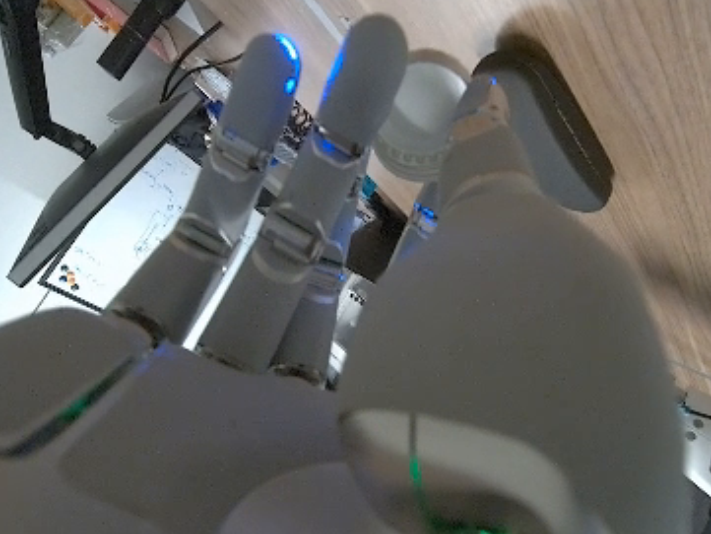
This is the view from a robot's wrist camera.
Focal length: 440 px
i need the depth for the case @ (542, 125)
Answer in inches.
12.1 inches
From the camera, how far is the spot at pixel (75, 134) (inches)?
35.2 inches
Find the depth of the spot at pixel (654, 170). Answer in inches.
12.6 inches
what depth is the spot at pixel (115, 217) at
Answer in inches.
77.3 inches
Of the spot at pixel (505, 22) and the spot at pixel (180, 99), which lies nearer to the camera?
The spot at pixel (505, 22)
